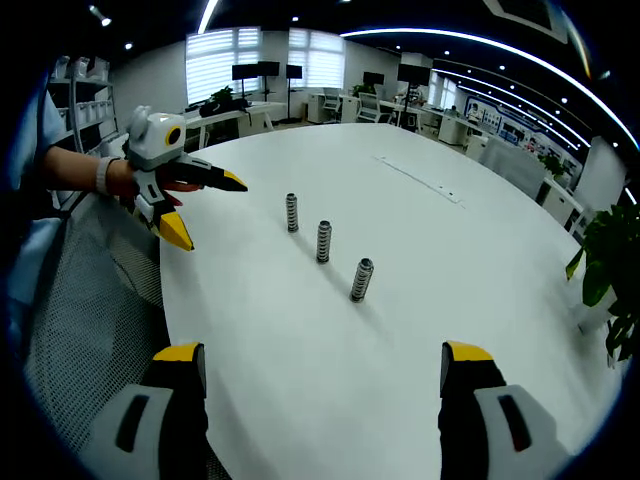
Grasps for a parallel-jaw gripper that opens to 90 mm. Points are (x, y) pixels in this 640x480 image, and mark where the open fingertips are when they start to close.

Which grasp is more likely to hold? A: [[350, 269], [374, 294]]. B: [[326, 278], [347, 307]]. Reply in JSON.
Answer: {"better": "A", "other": "misses"}

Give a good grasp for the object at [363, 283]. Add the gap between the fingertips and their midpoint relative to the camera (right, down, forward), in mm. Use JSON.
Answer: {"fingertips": [[335, 275], [386, 287]], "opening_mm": 56, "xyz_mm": [39, 36, 218]}

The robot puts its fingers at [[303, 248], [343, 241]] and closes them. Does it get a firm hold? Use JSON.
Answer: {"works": true}

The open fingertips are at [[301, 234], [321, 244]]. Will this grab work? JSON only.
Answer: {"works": false, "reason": "finger_hits_object"}

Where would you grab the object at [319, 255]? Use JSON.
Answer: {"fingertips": [[309, 243], [338, 244]]}

